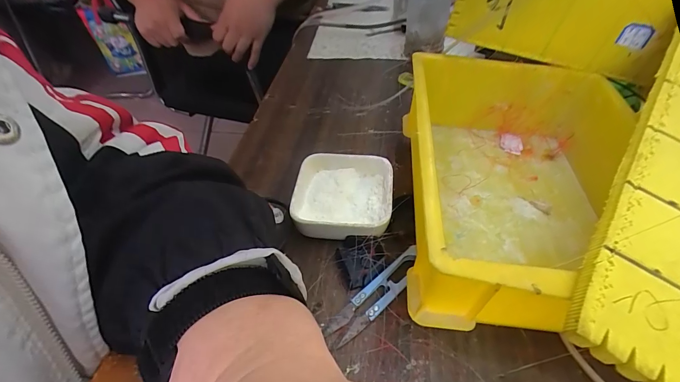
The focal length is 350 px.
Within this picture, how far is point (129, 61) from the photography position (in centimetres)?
157.9

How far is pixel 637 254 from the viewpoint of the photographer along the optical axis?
15.8cm

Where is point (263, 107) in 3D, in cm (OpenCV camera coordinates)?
(-9.6, -10.6, 44.8)

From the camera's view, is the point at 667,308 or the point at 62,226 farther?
the point at 62,226

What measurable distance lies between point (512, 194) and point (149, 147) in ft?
0.954

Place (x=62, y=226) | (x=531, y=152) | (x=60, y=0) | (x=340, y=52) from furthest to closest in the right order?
(x=60, y=0)
(x=340, y=52)
(x=531, y=152)
(x=62, y=226)

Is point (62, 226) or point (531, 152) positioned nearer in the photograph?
point (62, 226)

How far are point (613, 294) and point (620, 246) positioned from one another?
0.082 feet

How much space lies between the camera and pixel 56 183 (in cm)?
17.7

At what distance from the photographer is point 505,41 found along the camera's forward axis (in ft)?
1.094

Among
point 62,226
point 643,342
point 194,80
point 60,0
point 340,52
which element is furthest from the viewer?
point 60,0

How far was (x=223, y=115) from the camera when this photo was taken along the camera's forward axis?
3.030 ft

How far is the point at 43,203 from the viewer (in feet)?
0.559

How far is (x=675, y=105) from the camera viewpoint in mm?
203

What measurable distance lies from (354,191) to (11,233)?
0.751 ft

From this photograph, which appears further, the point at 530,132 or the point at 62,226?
the point at 530,132

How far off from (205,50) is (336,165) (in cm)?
57.5

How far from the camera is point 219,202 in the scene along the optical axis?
0.205 metres

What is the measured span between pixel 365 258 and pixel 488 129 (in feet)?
0.681

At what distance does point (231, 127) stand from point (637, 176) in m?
0.913

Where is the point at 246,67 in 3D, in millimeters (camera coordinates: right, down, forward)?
(-192, -253, 728)

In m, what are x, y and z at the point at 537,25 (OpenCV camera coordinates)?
(0.182, -0.152, 0.319)

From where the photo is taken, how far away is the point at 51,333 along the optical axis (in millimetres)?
204
